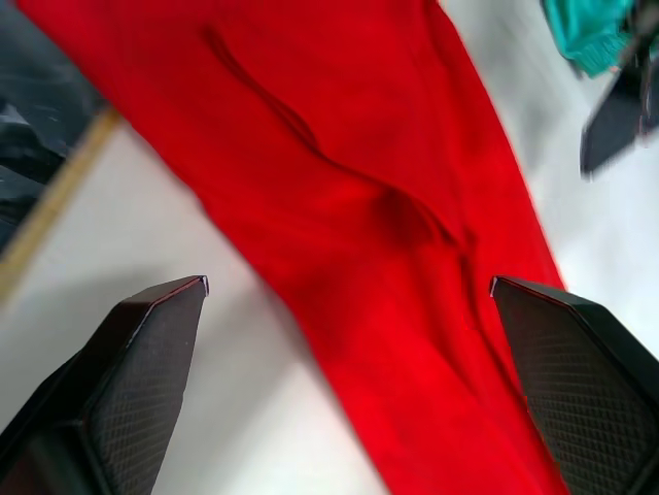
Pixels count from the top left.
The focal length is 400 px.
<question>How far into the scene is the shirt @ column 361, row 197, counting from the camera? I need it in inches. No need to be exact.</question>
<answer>About 6 inches</answer>
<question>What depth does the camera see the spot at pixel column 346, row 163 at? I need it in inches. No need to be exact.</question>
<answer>About 6 inches</answer>
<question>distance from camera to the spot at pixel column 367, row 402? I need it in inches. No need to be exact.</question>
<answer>About 6 inches</answer>
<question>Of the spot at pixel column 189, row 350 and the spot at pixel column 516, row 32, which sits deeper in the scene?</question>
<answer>The spot at pixel column 516, row 32</answer>
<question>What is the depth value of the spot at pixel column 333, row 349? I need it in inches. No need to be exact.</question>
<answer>About 6 inches</answer>
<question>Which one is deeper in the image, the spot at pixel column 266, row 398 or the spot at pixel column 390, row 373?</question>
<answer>The spot at pixel column 390, row 373</answer>
